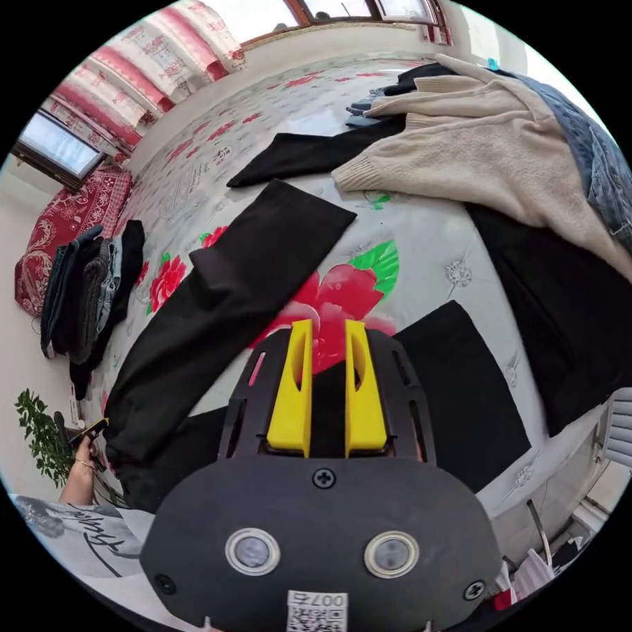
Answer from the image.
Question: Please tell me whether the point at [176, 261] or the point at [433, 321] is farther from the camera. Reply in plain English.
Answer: My answer is the point at [176, 261].

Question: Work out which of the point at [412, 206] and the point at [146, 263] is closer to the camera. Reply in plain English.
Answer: It looks like the point at [412, 206] is nearer.

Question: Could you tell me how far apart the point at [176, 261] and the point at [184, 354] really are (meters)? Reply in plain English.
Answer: Best guess: 0.295 m.

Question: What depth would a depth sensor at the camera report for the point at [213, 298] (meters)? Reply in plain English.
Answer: 0.337 m or so.

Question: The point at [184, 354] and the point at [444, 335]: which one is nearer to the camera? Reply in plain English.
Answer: The point at [444, 335], it seems.

